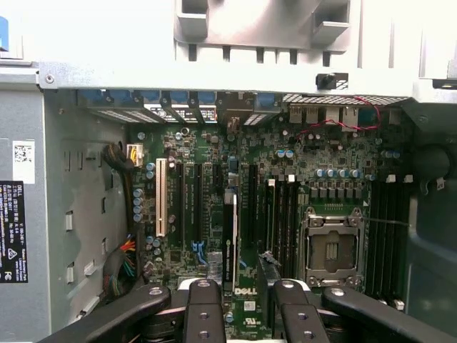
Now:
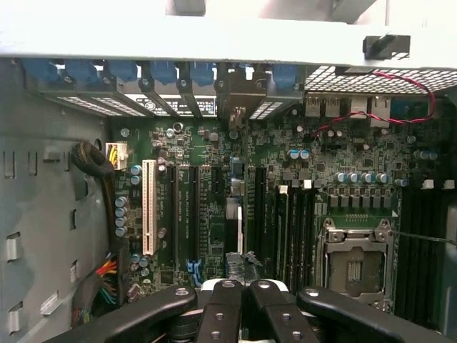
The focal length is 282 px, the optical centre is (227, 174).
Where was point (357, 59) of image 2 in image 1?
[311, 89]
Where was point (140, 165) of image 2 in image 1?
[154, 163]
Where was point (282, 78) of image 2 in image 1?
[264, 98]
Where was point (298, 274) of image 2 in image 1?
[285, 254]
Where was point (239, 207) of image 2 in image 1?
[234, 195]
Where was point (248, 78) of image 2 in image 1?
[239, 98]
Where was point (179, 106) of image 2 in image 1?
[186, 113]
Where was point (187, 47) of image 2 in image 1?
[197, 82]
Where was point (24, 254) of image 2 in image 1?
[75, 227]
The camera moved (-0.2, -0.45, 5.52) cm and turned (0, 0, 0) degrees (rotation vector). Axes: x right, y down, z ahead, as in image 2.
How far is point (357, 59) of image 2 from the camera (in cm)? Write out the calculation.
Same point in image 1: (311, 89)
Lens distortion: small
Corrected for the turn = (311, 89) rotated by (0, 0, 0) degrees = (311, 89)
Shift in x = 311 − 357 = -46 px
Pixels from centre = 311 − 227 = 84 px
Depth = (focal length × move right − pixels from centre × move ahead) / shift = (282 × (-0.2) − 84 × 5.52) / (-46) = (-56.4 − 463.68) / (-46) = -520.08 / (-46) = 11.3 cm
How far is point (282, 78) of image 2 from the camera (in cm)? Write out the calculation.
Same point in image 1: (264, 98)
Lens distortion: small
Corrected for the turn = (264, 98) rotated by (0, 0, 0) degrees = (264, 98)
Shift in y = 98 − 78 = 20 px
Pixels from centre = 98 − 174 = -76 px
Depth = (focal length × move down − pixels from centre × move ahead) / shift = (282 × (-0.45) − (-76) × 5.52) / 20 = (-126.9 − (-419.52)) / 20 = 292.62 / 20 = 14.6 cm
